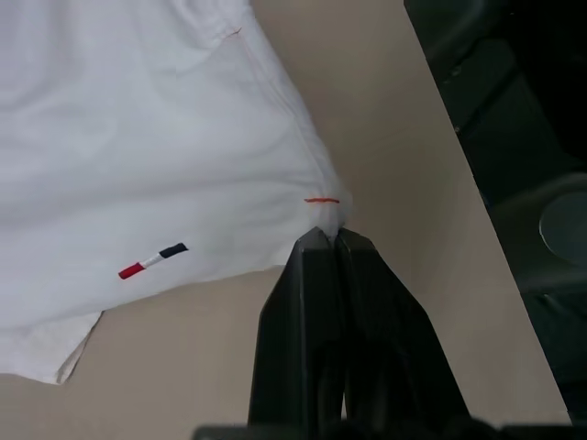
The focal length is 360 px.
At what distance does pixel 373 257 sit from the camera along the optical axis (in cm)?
7.7

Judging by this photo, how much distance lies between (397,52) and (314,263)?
0.153 metres

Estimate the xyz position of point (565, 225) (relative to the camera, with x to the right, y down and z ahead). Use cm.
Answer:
(20.1, 0.4, 26.3)

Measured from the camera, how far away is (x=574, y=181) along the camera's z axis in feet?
0.879

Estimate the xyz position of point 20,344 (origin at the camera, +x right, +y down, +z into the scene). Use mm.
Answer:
(-154, 70, 199)

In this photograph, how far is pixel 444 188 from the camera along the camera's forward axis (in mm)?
169

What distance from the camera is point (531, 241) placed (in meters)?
0.283

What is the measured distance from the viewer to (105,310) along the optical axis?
0.194 meters

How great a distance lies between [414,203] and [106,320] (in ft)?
0.567

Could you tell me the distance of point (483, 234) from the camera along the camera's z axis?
0.527 ft

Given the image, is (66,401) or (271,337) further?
(66,401)

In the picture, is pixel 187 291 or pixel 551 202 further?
pixel 551 202

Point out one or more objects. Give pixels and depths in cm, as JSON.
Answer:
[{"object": "small red-white-and-dark tag", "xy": [153, 261], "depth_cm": 17.9}]

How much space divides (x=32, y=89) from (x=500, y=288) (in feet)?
0.913

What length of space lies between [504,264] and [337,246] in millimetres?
108

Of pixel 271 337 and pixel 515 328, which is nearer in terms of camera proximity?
pixel 271 337

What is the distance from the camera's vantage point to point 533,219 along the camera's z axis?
0.928 feet

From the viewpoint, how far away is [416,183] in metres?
0.171
